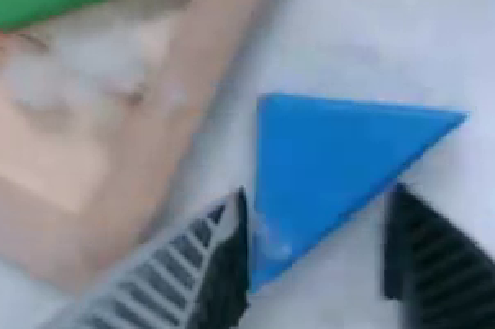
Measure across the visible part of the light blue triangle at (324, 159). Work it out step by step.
Real span ≈ 2.3 cm
Edges: (271, 93), (362, 207)
Span in pixels = √((362 − 271)² + (207 − 93)²) = 146 px
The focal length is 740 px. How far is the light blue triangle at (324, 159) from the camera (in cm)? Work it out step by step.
Distance = focal length × real span ÷ span in pixels = 740 × 2.3 ÷ 146 = 11.7 cm
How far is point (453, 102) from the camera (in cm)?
12.5
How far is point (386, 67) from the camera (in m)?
0.126
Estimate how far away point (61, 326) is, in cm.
9.3
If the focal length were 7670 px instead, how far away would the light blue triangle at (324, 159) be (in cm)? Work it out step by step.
Distance = focal length × real span ÷ span in pixels = 7670 × 2.3 ÷ 146 = 120.8 cm
